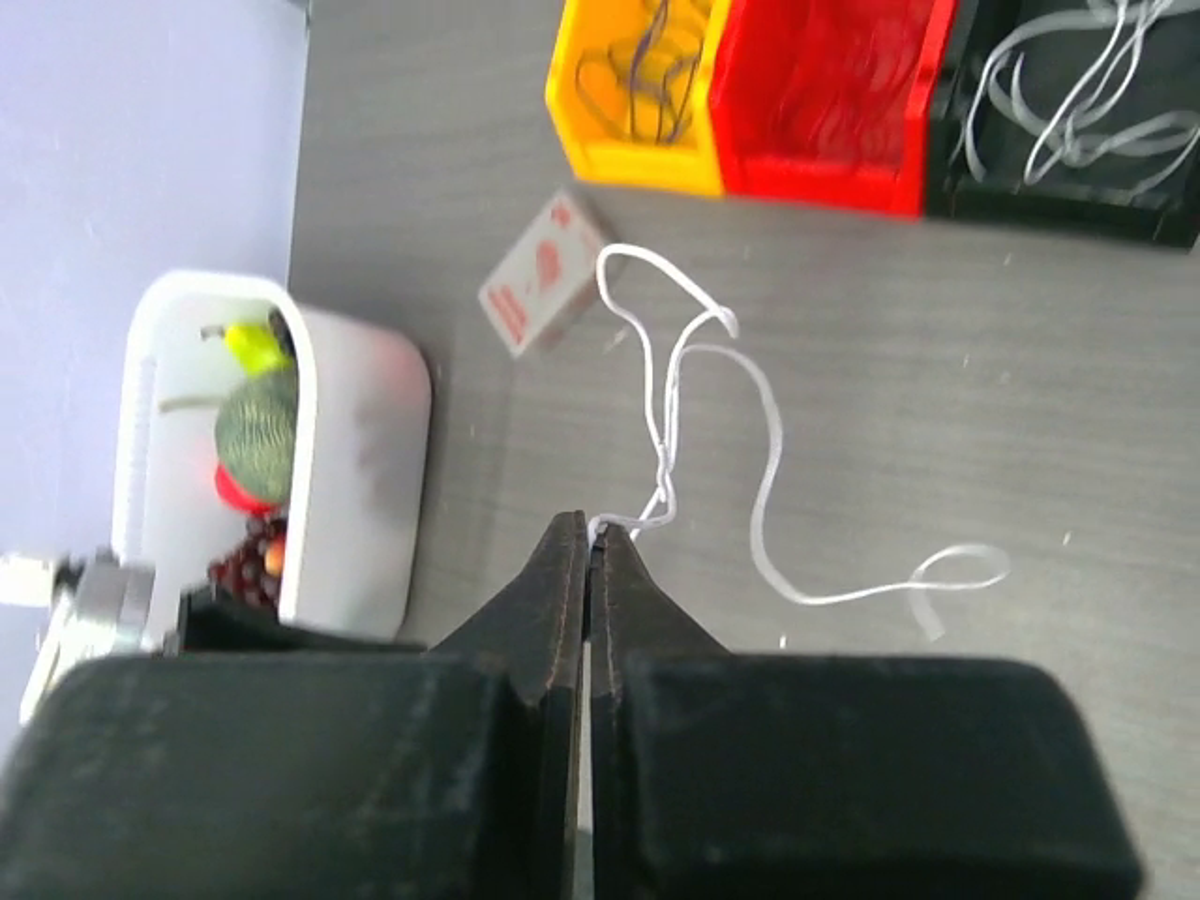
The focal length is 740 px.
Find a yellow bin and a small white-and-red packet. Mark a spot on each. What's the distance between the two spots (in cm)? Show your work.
Yellow bin: pixel (630, 66), depth: about 51.0 cm
Small white-and-red packet: pixel (544, 282), depth: about 54.3 cm
Gap in the image plane: about 15.7 cm
Depth gap = 54.3 - 51.0 = 3.3 cm
Straight-line distance = sqrt(gap in the image plane^2 + depth gap^2) = sqrt(15.7^2 + 3.3^2) = 16.0 cm
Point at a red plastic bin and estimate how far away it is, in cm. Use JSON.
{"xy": [822, 83], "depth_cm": 45.0}
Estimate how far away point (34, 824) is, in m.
0.03
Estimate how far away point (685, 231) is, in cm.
50.8
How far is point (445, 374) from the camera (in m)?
0.64
